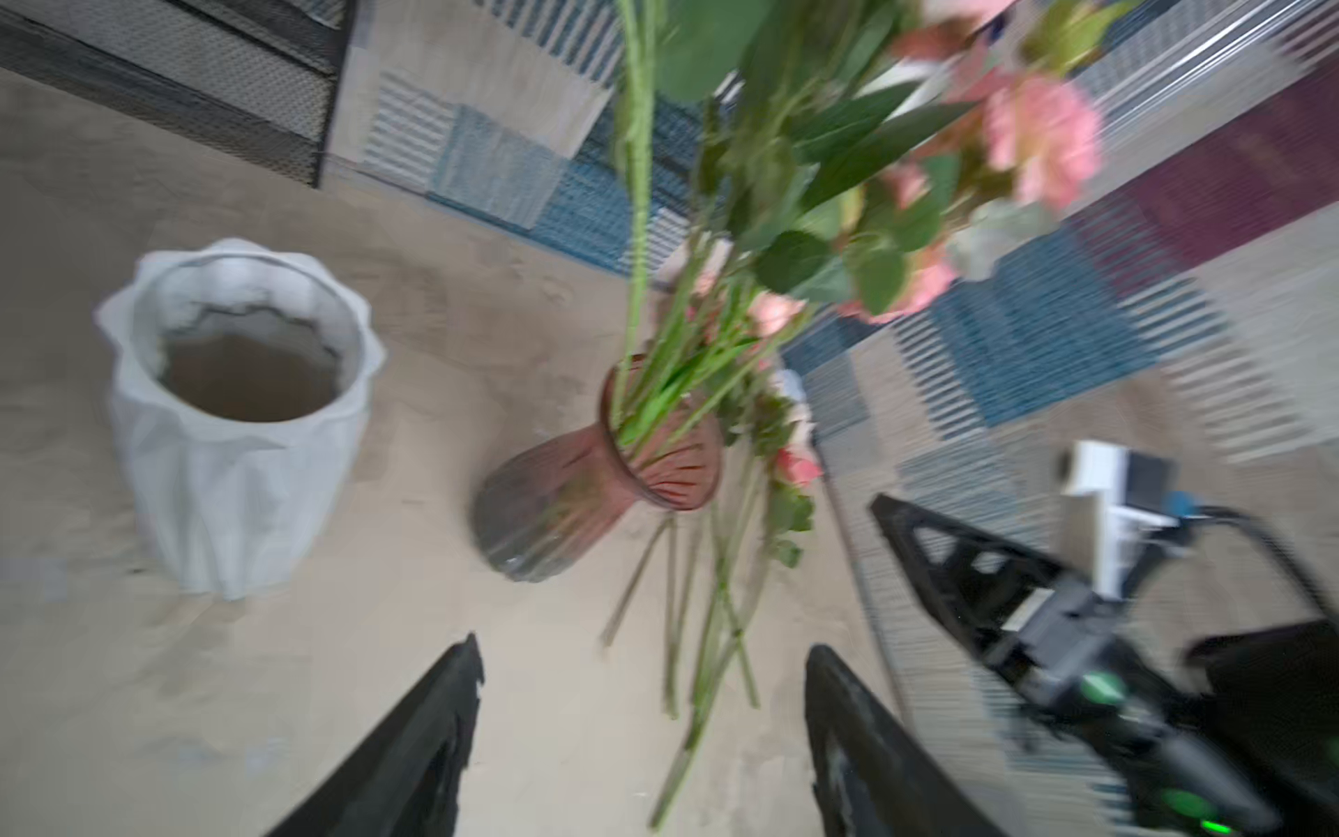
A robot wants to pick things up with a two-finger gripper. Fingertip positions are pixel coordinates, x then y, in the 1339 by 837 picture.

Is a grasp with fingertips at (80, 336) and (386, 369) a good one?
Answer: Yes

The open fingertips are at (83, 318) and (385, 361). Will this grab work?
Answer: Yes

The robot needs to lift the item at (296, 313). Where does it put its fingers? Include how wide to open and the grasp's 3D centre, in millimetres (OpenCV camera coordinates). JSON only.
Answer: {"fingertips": [[71, 373], [388, 401]], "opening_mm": 90, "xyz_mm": [-146, -5, 176]}

